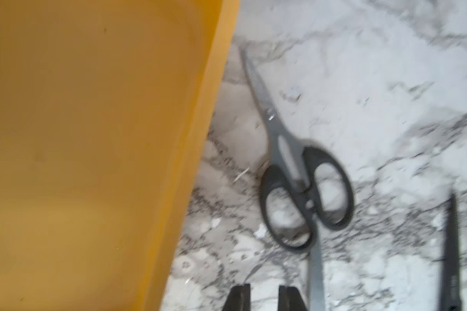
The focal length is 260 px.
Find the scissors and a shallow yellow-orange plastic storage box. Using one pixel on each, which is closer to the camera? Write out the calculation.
Scissors: at (307, 158), depth ~ 16.2 cm
Shallow yellow-orange plastic storage box: at (61, 20), depth ~ 13.4 cm
Compare the depths: 13.4 < 16.2
Answer: shallow yellow-orange plastic storage box
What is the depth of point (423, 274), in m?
0.175
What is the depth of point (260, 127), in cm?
15.7
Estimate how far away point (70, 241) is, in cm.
13.6
